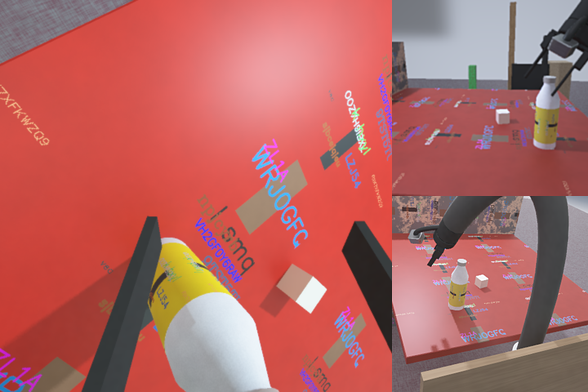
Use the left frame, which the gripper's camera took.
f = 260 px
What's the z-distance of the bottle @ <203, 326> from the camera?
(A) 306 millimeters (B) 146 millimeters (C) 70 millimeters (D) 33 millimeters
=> (B)
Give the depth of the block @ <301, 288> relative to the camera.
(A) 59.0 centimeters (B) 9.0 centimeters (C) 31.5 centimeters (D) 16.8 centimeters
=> (C)
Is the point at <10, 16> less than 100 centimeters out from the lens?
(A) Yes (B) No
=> (A)
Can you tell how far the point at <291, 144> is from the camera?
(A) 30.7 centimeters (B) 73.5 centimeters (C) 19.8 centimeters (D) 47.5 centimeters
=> (A)
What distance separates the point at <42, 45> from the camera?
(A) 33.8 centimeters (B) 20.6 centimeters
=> (B)
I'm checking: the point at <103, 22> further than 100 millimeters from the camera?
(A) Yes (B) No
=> (A)
